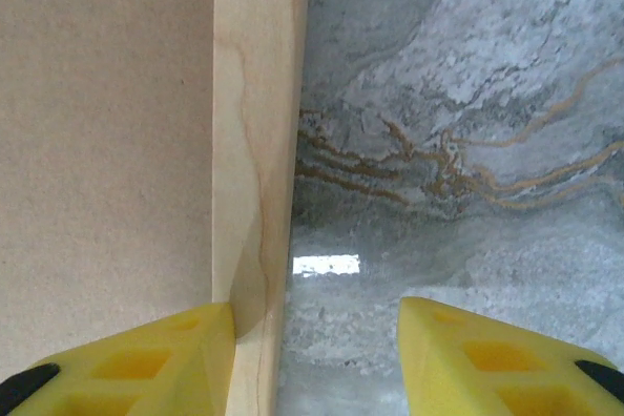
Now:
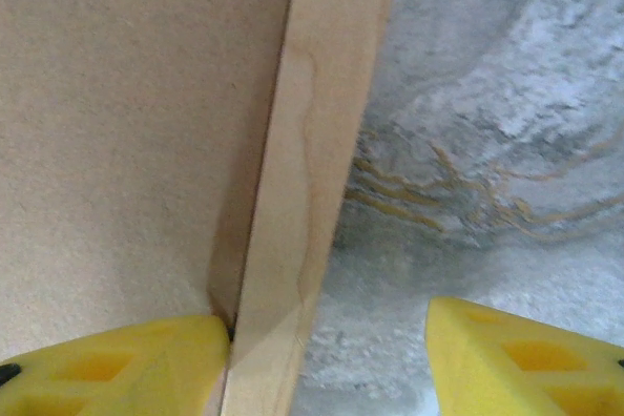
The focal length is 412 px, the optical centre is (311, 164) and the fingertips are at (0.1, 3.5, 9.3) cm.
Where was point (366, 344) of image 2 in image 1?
[349, 319]
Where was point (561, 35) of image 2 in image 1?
out of view
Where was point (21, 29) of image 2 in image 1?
[10, 50]
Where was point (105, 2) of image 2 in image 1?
[70, 20]
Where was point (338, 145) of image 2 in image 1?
[274, 127]
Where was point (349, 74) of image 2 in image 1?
[273, 59]
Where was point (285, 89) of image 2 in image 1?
[219, 79]
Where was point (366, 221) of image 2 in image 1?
[329, 197]
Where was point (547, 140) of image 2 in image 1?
[501, 104]
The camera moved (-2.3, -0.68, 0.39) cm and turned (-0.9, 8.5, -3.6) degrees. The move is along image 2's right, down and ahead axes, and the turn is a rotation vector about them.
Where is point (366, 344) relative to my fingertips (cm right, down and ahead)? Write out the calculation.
Same point in image 1: (349, 319)
Lens distortion: small
With the camera's turn undone = (349, 319) rotated by (0.9, -8.5, 3.6) degrees = (278, 312)
Disparity in x = 278 - 366 = -88 px
Pixels from centre = 278 - 311 = -33 px
Depth = (focal length * move right - pixels from centre * move ahead) / disparity = (412 * (-2.3) - (-33) * 0.39) / (-88) = (-947.6 - (-12.87)) / (-88) = -934.73 / (-88) = 10.6 cm
Right of the camera = (x - centre x) * depth / focal length = (366 - 311) * 10.6 / 412 = 1.4 cm
Down from the camera = (y - centre y) * depth / focal length = (344 - 164) * 10.6 / 412 = 4.6 cm
From the fingertips = (right, down, depth) - fingertips = (1.4, 4.6, 10.6) - (0.1, 3.5, 9.3) = (1.3, 1.1, 1.3) cm
Would closing now pinch that exact spot? maybe
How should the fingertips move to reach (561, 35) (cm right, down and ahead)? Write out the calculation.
Same point in image 1: out of view, so can't triangulate
Estimated depth: about 8.0 cm
Right of the camera = (x - centre x) * depth / focal length = (561 - 311) * 8.0 / 412 = 4.9 cm
Down from the camera = (y - centre y) * depth / focal length = (35 - 164) * 8.0 / 412 = -2.5 cm
From the fingertips = (right, down, depth) - fingertips = (4.9, -2.5, 8.0) - (0.1, 3.5, 9.3) = (4.8, -6.0, -1.3) cm
Would closing now pinch that exact spot? no
